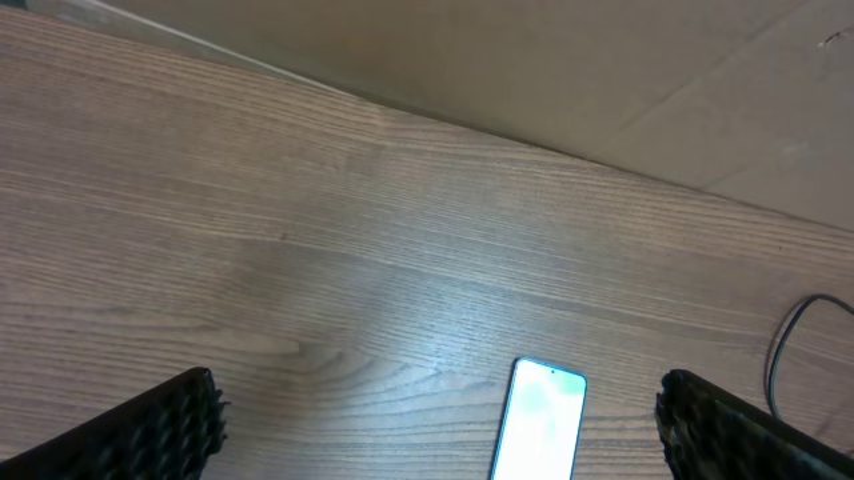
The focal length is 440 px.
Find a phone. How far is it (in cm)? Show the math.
Location: (541, 426)
Endpoints: (503, 417), (579, 432)
Apparent size = √((579 − 503)² + (432 − 417)²) = 77 px
Physical size ≈ 7.7 cm
Depth = focal length × physical size ÷ apparent size = 440 × 7.7 ÷ 77 = 44.0 cm
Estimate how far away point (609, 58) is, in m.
0.328
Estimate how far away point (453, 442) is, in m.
0.396
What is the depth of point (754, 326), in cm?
48.1
